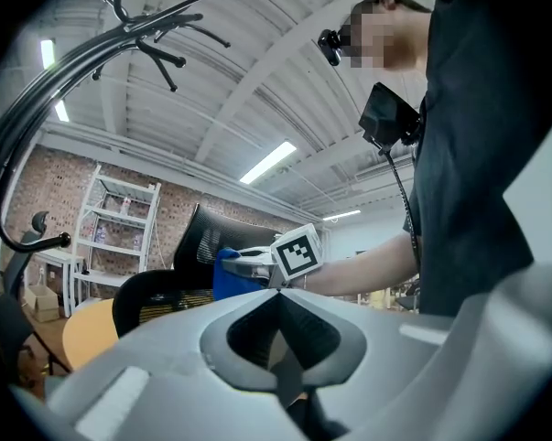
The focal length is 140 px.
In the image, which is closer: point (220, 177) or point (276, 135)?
point (276, 135)

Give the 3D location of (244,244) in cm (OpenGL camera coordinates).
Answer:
(-7.9, -6.2, -34.2)

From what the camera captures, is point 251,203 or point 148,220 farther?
point 251,203

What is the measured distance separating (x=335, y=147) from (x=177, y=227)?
3.194 meters

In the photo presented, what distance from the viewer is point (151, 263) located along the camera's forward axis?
1805 mm

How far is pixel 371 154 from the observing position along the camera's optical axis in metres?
2.244

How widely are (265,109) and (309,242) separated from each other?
213.3 centimetres

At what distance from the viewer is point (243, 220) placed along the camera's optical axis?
3290 millimetres

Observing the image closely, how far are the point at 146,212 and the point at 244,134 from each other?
7.140 ft

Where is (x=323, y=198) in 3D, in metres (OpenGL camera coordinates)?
(1.328, 0.624, -3.716)

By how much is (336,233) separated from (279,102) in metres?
4.324

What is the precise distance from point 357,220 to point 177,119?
5271 millimetres

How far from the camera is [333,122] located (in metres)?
1.754

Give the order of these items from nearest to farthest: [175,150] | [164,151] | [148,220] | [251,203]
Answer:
[148,220] < [164,151] < [175,150] < [251,203]

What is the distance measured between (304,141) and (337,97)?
0.896 meters

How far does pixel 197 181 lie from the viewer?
2.592m

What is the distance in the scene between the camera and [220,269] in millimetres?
265

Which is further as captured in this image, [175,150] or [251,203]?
[251,203]

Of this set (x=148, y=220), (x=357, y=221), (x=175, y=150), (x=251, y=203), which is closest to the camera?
(x=148, y=220)

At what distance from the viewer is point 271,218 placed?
3.947 meters

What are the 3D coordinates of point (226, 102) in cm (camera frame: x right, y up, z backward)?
(-57.4, 139.7, -126.9)

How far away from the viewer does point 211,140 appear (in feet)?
5.942

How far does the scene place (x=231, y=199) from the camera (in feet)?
10.147
